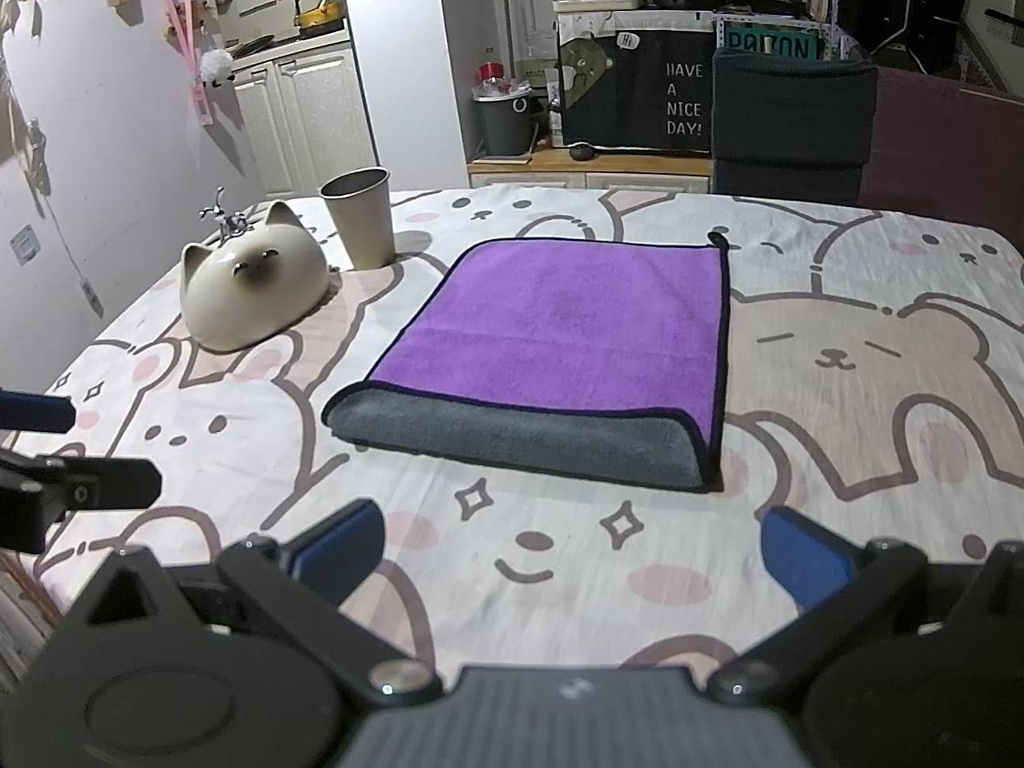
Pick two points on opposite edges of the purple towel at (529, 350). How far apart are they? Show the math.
Actual span ≈ 29.4 cm
Edges: (393, 342), (724, 363)
Span in the image = sqrt((724 - 393)^2 + (363 - 342)^2) = 332 px
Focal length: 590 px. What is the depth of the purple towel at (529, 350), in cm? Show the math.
Distance from the camera = focal length * actual span / span in the image = 590 * 29.4 / 332 = 52.2 cm
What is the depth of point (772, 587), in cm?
31.6
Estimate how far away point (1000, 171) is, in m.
1.571
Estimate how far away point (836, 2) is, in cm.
153.6
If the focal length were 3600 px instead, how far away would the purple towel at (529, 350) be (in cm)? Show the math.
Distance from the camera = focal length * actual span / span in the image = 3600 * 29.4 / 332 = 318.8 cm
